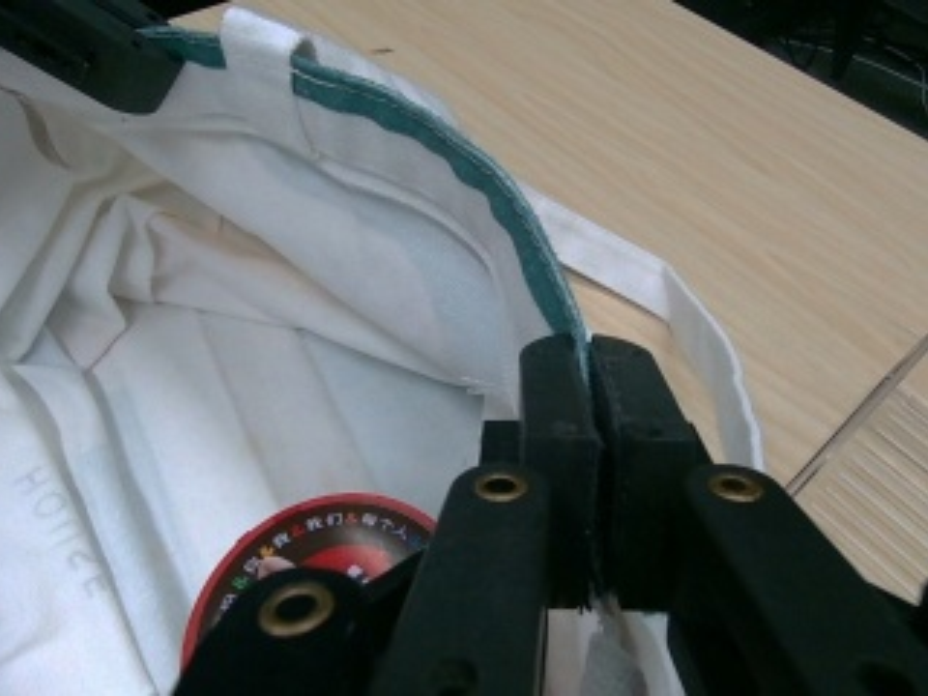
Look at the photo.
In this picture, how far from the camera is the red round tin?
15.1cm
